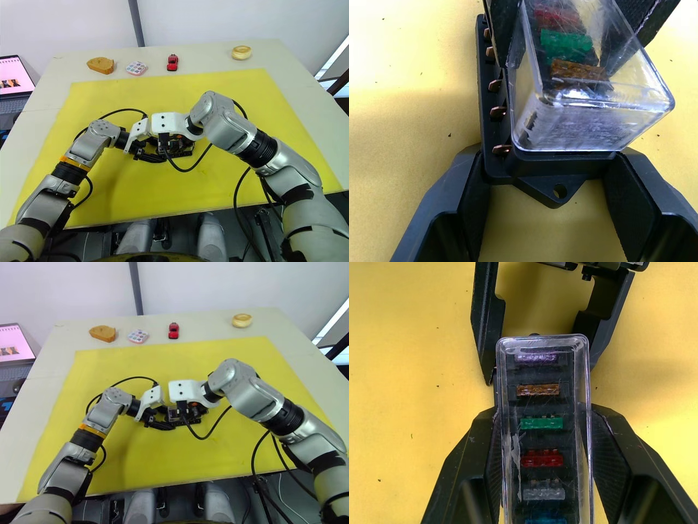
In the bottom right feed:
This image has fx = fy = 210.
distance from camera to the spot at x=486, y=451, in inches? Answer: 2.6 inches.
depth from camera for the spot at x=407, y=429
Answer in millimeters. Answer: 124 millimeters.
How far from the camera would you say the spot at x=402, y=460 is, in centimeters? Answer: 12.3 centimeters.
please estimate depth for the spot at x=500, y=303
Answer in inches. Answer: 4.1 inches.
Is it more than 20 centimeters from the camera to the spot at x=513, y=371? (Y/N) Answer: N.
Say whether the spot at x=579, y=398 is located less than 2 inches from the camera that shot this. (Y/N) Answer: N.
